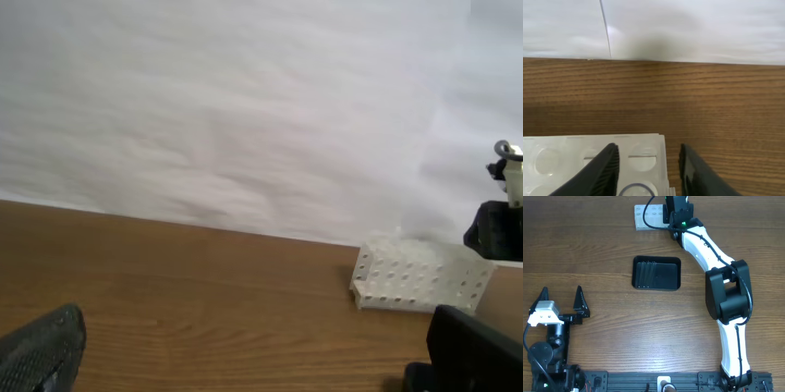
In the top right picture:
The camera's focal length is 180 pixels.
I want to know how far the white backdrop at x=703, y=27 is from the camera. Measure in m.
Estimated at 0.219 metres.
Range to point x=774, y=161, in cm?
That's 21.6 centimetres.
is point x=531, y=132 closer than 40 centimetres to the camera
yes
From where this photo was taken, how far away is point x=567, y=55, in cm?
Point x=567, y=55 sits about 25.6 centimetres away.
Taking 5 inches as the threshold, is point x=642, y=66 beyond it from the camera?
yes
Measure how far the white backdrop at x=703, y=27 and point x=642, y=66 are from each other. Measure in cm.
Around 9.9 centimetres.
